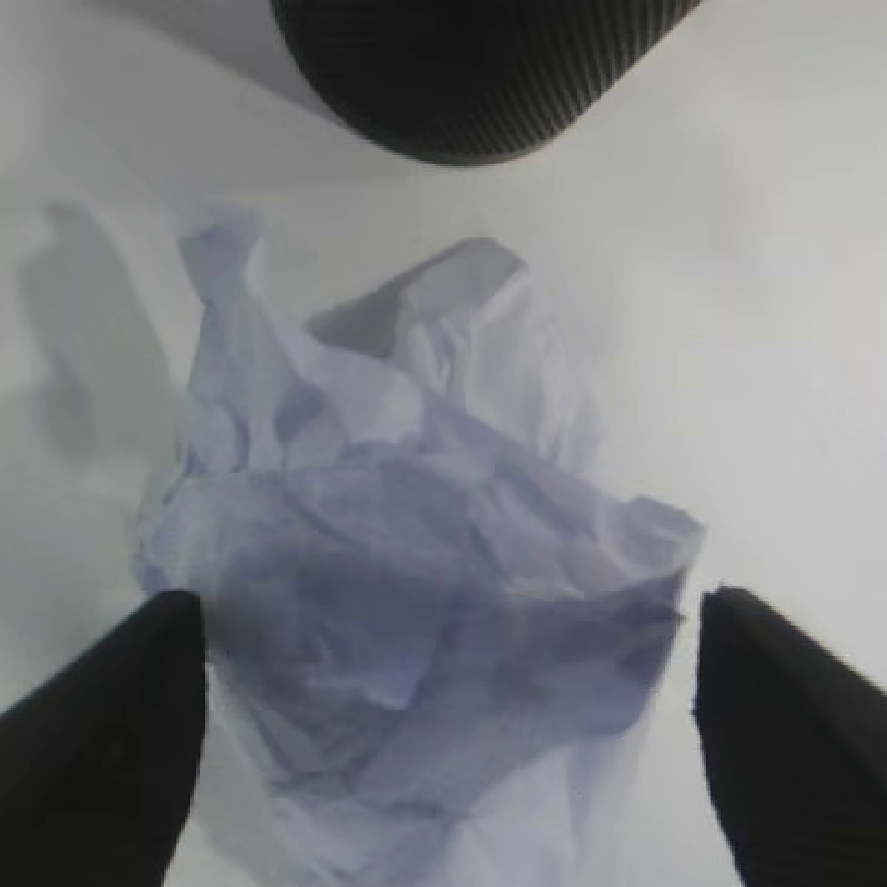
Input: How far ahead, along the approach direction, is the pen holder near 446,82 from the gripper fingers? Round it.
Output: 7 cm
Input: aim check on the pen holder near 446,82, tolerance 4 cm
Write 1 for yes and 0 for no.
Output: 0
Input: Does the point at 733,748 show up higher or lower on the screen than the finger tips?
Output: lower
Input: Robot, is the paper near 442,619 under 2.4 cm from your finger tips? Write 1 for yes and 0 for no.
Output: 1
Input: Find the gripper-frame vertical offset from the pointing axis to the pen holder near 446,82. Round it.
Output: 7 cm up
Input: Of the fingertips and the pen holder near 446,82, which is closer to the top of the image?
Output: the pen holder near 446,82
